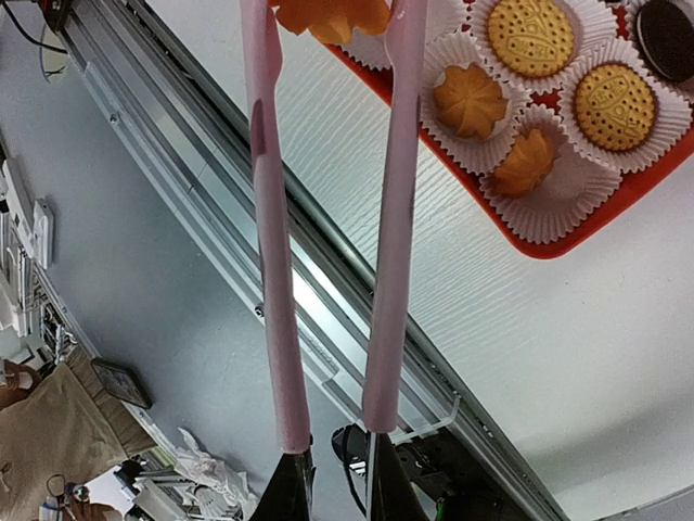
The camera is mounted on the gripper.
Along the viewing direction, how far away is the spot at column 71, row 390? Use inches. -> ~25.8 in
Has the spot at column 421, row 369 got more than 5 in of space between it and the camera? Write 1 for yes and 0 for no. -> 1
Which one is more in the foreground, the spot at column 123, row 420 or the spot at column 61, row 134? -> the spot at column 61, row 134
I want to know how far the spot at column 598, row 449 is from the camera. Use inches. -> ~9.7 in
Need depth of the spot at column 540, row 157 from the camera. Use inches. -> ~6.6 in
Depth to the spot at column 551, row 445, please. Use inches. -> ~10.4 in
